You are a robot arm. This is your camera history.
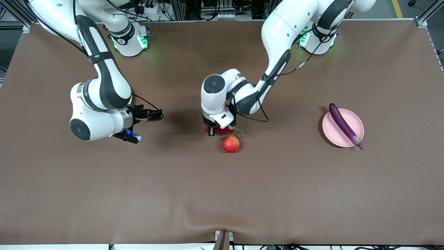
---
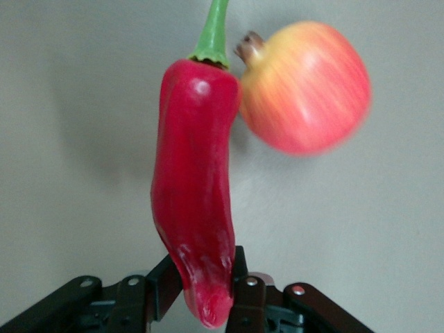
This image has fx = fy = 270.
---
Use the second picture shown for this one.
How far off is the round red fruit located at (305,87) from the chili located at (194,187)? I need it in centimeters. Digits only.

7.7

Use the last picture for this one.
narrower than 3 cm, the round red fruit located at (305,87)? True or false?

false

